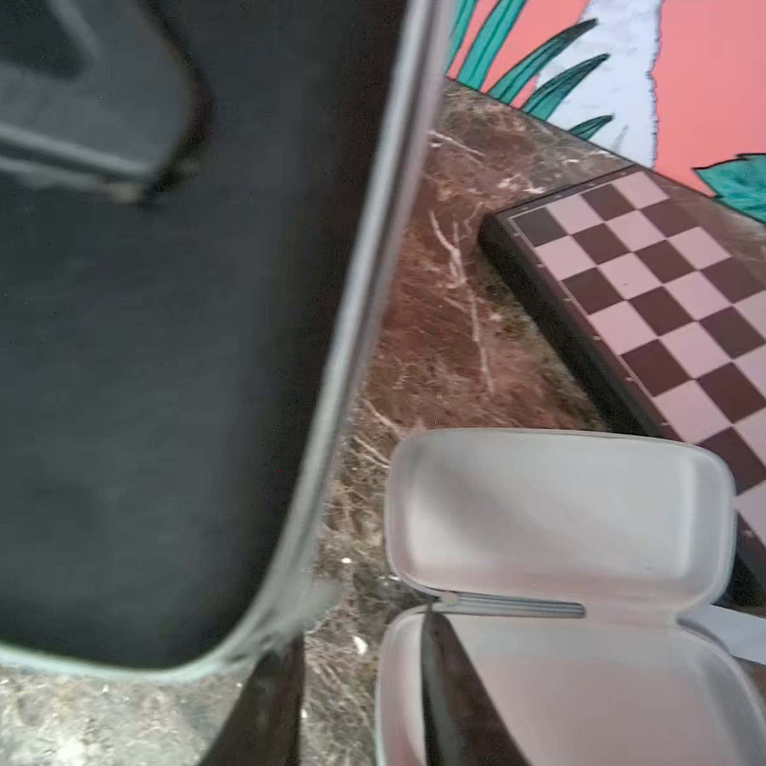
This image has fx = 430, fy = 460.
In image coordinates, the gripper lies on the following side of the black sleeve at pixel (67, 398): right.
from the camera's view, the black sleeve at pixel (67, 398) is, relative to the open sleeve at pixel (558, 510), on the left.
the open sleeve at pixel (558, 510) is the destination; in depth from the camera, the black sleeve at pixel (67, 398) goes farther
